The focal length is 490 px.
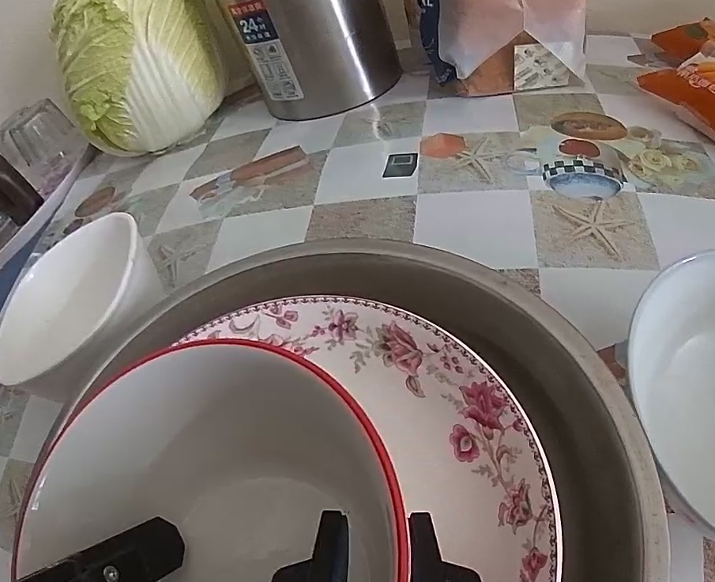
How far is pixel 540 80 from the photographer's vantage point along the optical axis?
0.334m

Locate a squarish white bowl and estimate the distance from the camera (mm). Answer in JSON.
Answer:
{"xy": [65, 316], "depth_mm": 287}

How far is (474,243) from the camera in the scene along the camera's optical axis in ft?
0.842

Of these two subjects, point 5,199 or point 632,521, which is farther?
point 5,199

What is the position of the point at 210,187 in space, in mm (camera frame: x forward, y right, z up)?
(366, -114, 85)

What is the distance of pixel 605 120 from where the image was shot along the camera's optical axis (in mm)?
301

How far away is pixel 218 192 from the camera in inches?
14.06

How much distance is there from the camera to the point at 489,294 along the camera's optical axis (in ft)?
0.523

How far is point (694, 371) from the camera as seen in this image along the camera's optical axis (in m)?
0.155

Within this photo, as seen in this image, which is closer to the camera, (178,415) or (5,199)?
(178,415)

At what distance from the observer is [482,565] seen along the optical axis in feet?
0.407

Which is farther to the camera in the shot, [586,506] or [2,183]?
[2,183]

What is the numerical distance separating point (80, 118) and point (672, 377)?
468 mm

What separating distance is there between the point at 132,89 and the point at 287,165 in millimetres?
162

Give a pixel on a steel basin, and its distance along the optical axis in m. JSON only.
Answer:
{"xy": [602, 410], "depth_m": 0.123}

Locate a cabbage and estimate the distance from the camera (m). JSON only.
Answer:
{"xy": [139, 47], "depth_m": 0.338}

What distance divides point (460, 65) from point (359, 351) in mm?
246

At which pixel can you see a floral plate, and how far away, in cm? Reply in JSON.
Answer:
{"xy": [460, 394], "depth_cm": 15.0}

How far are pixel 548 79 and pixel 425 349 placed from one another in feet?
0.933

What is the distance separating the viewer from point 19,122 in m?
0.466

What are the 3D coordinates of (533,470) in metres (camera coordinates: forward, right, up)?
(0.119, 0.048, -0.047)
